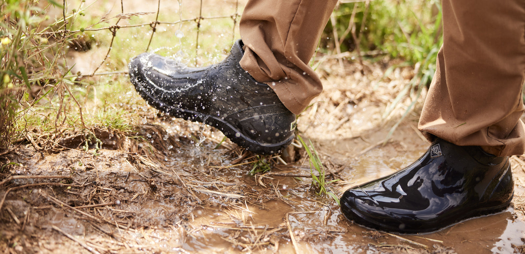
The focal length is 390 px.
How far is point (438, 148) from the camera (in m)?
0.658
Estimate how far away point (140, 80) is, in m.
0.799
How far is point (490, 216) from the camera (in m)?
0.691
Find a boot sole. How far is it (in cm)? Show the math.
Pixel: (431, 230)
Edges: (344, 217), (510, 204)
Size in the image = √((510 − 344)² + (217 − 204)²) = 167 px
Physical size ≈ 28.7 cm
Distance from the camera = focal length × physical size / size in the image = 390 × 28.7 / 167 = 67.0 cm
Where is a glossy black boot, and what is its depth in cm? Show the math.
Pixel: (433, 191)
Edges: (344, 212), (511, 172)
Size in the image = √((511 − 344)² + (212 − 172)²) = 172 px
Physical size ≈ 28.3 cm
Distance from the camera = focal length × physical size / size in the image = 390 × 28.3 / 172 = 64.2 cm
